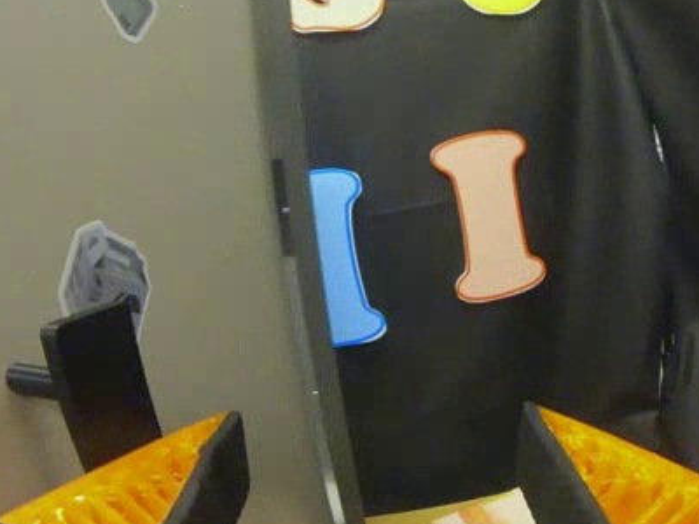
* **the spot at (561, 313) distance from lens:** 93.4 cm
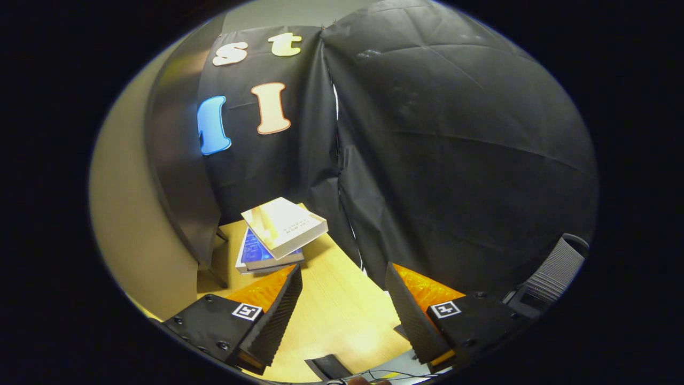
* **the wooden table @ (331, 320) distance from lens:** 25.8 cm
